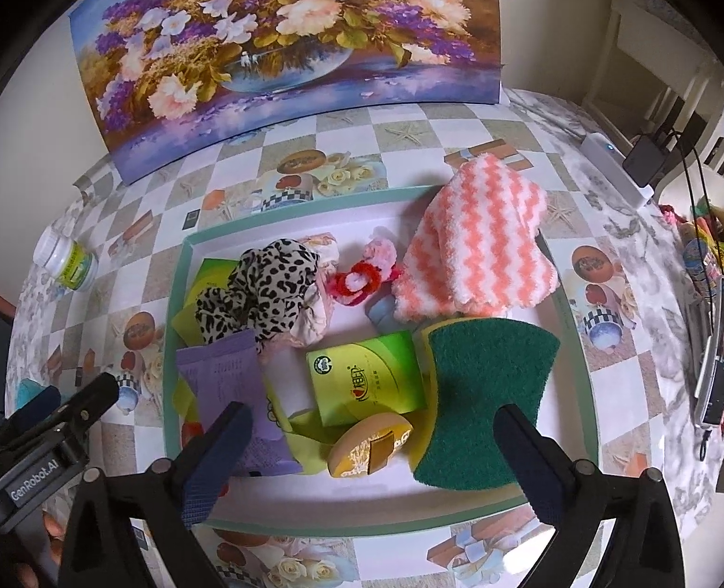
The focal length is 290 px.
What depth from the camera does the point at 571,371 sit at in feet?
0.52

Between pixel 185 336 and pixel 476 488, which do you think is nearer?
pixel 476 488

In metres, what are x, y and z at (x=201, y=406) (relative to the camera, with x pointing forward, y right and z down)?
(0.134, -0.090, 0.060)

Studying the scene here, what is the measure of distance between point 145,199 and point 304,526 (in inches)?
16.89

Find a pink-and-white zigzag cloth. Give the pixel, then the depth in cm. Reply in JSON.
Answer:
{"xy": [478, 250], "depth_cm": 16.0}

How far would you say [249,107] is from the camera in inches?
11.90

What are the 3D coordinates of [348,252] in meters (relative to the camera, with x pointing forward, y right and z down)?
(0.226, -0.011, -0.033)

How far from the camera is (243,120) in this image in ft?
1.03

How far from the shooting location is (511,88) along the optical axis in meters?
0.34

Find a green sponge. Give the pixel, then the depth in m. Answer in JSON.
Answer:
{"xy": [487, 397], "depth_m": 0.128}

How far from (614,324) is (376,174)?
0.851 ft

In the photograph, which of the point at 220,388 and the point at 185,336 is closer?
the point at 220,388

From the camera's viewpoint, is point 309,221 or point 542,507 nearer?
point 542,507

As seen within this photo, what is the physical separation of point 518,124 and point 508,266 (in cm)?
27.3

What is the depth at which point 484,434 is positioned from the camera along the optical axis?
127 mm

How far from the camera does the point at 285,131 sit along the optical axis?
0.32m

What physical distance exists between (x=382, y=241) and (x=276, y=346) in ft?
0.32

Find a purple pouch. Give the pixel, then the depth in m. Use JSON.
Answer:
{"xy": [228, 392], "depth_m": 0.137}

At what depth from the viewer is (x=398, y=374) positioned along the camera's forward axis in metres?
0.15

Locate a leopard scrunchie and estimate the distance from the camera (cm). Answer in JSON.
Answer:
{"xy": [265, 288], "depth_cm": 15.8}

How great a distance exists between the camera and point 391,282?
0.20 metres

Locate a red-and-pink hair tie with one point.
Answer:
(365,272)

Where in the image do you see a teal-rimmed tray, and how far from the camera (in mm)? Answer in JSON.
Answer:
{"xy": [175, 317], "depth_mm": 184}
